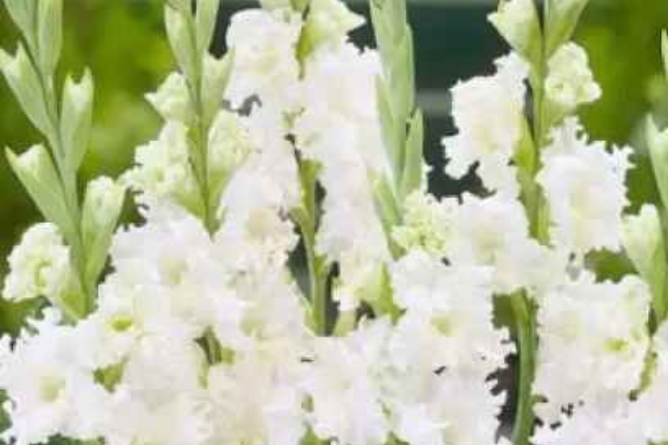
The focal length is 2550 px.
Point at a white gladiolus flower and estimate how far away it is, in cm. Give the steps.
Position in the image: (591, 344)
Opposite edges: (555, 421), (626, 277)
Span in pixels = √((626 - 555)² + (421 - 277)²) = 161 px
True span ≈ 12.3 cm
Distance from the camera = focal length · true span / span in pixels = 2550 · 12.3 / 161 = 194.8 cm
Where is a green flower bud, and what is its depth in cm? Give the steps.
Position in the image: (100, 223)
Opposite edges: (90, 283), (107, 177)
Span in pixels = √((107 - 90)² + (283 - 177)²) = 107 px
True span ≈ 8.1 cm
Distance from the camera = focal length · true span / span in pixels = 2550 · 8.1 / 107 = 193.0 cm
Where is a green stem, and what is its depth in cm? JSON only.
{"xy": [519, 444], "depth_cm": 207.7}
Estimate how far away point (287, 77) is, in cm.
199.3
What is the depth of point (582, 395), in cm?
197.6
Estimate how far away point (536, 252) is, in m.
1.966
